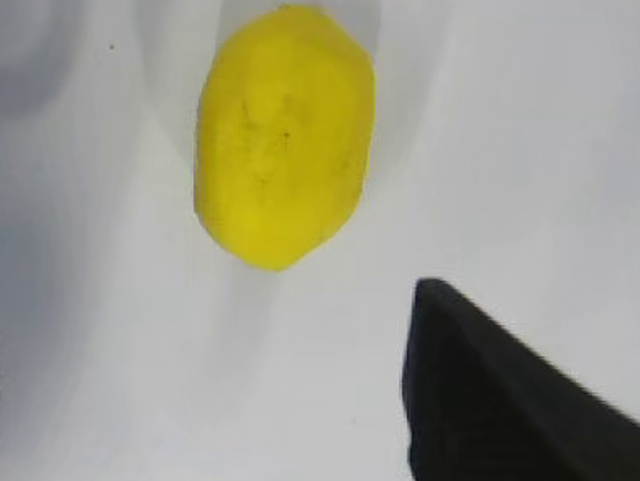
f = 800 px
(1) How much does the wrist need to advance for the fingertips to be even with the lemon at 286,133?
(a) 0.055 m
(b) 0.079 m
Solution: (b) 0.079 m
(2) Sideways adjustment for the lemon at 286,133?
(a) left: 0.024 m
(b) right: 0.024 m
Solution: (b) right: 0.024 m
